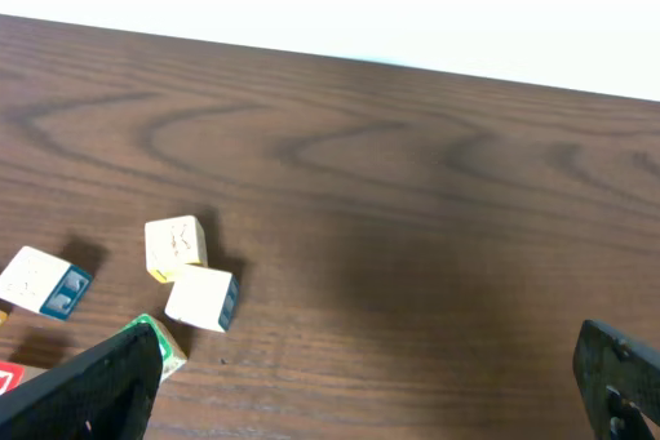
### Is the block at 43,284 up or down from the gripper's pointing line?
down

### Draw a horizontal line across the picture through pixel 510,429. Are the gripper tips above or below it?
Above.

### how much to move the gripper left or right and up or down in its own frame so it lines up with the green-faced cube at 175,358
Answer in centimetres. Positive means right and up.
(-10.3, -10.3)

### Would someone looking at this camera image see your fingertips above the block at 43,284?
No.

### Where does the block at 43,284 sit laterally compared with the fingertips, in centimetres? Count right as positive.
-17.8

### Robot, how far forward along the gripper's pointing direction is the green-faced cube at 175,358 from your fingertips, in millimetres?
104

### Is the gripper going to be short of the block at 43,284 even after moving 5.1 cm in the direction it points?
Yes.

